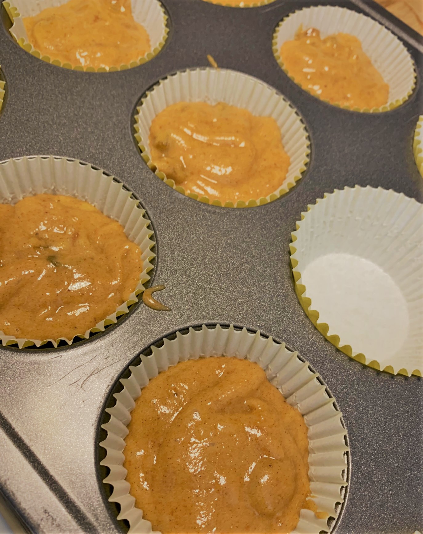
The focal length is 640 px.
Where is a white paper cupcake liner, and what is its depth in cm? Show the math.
Location: (234, 96)
Edge pixels: (147, 93), (309, 143)
Span in the image = sqrt((309 - 147)^2 + (143 - 93)^2) = 170 px
Real span ≈ 6.8 cm
Distance = focal length * real span / span in the image = 640 * 6.8 / 170 = 25.6 cm
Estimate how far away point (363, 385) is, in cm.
20.4
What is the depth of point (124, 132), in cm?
23.2
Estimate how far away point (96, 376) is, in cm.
19.3
